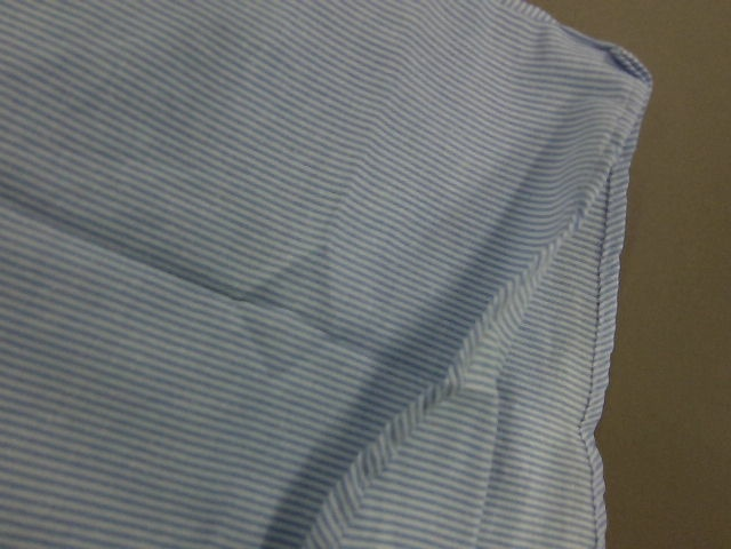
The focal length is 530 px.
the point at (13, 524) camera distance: 0.124 m
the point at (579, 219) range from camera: 0.194 m
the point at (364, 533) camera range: 0.151 m
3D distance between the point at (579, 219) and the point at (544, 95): 0.048 m
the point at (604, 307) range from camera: 0.196 m
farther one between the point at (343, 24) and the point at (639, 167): the point at (639, 167)
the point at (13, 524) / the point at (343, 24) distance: 0.165 m
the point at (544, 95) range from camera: 0.197 m
